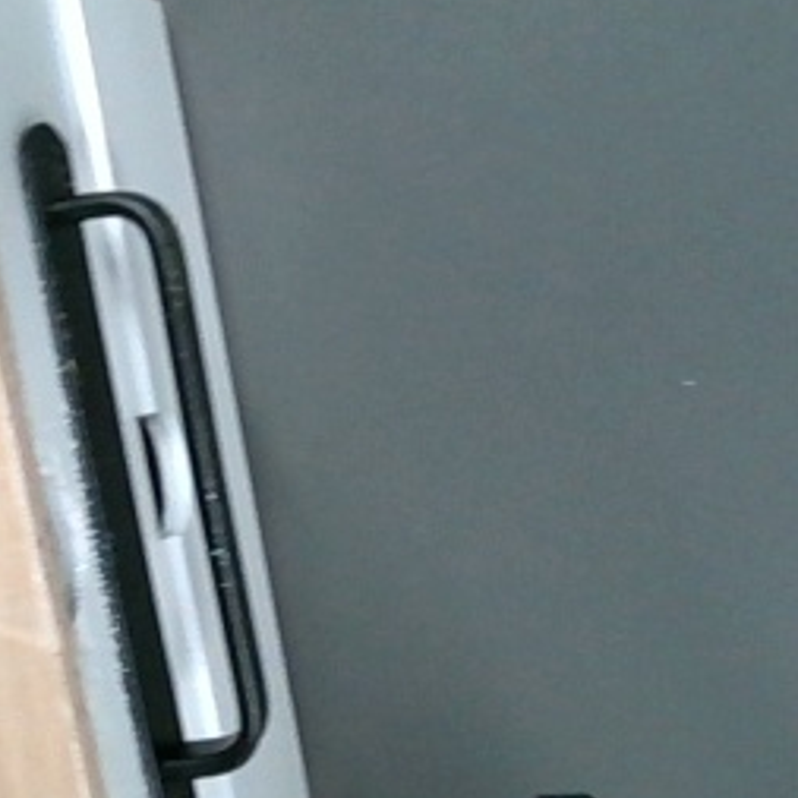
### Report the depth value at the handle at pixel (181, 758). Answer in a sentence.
The handle at pixel (181, 758) is at a depth of 35.4 centimetres.

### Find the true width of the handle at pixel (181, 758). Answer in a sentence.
To fit around the handle at pixel (181, 758), the fingers should spread 3.5 centimetres.

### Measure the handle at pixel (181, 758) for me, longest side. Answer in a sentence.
The real-world length of the handle at pixel (181, 758) comes to approximately 16.8 centimetres.

